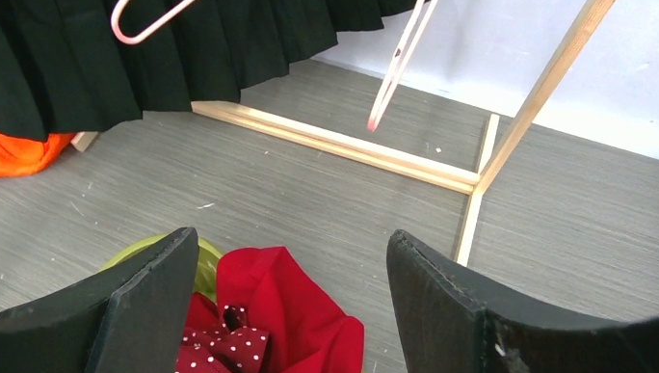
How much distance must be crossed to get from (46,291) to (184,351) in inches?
15.18

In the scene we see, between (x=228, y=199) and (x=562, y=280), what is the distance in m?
0.46

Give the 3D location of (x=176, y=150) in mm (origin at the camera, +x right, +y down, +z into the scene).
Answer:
(-242, -56, 642)

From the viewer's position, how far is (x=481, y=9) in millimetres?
587

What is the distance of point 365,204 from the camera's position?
1.975ft

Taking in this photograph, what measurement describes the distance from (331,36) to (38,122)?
15.18 inches

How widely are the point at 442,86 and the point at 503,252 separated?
0.29 metres

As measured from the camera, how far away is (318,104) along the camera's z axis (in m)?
0.69

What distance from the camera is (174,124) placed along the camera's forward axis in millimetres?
668

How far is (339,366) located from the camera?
330mm

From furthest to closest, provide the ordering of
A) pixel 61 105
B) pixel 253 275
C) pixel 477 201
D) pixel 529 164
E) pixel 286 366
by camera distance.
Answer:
pixel 529 164 → pixel 477 201 → pixel 61 105 → pixel 253 275 → pixel 286 366

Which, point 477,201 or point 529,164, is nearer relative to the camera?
point 477,201

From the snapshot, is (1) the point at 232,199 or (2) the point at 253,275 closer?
(2) the point at 253,275

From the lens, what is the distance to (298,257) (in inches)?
22.06

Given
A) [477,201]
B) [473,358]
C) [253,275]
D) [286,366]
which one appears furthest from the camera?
[477,201]

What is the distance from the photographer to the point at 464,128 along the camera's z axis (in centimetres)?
67.2

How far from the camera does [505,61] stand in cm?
63.9

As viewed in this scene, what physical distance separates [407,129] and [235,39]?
11.84 inches

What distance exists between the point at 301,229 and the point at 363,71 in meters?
0.31

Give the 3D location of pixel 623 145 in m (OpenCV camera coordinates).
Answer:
(0.445, -0.063, 0.664)

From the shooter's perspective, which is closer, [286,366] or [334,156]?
[286,366]

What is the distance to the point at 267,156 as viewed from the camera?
0.64 metres

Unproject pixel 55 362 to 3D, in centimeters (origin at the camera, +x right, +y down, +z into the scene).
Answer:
(-4.2, 2.7, 6.0)
